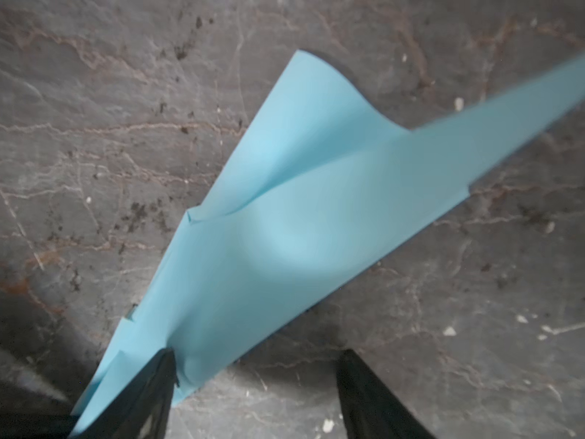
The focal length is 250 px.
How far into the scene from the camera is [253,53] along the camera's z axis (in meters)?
0.080

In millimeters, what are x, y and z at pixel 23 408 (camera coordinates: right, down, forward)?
(-112, 74, 87)

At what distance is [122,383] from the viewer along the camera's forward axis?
87 mm

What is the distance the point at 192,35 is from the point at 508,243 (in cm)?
12.9

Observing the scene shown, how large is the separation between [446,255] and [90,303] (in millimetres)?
135

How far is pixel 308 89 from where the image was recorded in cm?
8.2

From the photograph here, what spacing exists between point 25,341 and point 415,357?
0.506 feet

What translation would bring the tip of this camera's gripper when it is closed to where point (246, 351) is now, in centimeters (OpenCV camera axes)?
(-0.3, -0.3, 0.1)

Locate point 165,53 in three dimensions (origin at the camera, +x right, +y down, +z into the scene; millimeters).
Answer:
(-42, -51, 76)

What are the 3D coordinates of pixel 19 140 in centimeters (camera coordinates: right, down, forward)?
(-9.6, -2.6, 7.3)

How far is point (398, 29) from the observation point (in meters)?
0.085

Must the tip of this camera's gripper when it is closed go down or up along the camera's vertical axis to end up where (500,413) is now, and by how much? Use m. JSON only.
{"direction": "down", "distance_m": 0.021}

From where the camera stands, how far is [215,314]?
88 millimetres

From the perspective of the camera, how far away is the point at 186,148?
8.1 centimetres

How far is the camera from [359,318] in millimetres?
98

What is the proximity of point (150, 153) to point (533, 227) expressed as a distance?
0.451 feet

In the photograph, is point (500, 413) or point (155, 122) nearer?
point (155, 122)

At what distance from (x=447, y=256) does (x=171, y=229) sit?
101 millimetres

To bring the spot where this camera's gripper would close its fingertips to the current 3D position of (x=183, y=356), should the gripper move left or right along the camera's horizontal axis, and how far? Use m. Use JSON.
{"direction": "left", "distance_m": 0.026}

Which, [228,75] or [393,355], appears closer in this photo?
[228,75]

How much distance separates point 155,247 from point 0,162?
6.1cm

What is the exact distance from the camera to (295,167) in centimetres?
8.4

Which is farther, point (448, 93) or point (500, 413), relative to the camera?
point (500, 413)

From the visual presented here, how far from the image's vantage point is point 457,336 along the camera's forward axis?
4.10 inches

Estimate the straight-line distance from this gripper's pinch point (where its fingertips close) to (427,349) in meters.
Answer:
0.067
